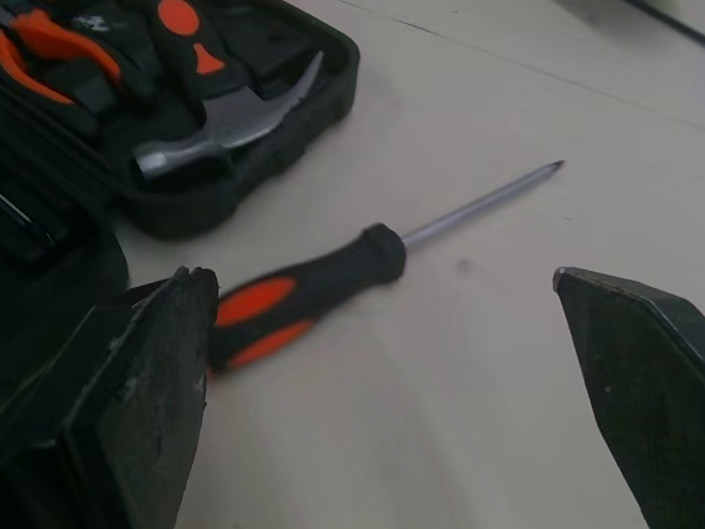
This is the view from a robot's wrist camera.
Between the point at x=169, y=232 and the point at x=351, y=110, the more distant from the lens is the point at x=351, y=110.
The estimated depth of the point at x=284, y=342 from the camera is 18 cm.
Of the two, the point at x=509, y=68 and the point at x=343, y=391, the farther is the point at x=509, y=68.
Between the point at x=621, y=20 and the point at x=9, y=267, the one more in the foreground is the point at x=9, y=267.
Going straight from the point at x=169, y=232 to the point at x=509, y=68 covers 21 cm.
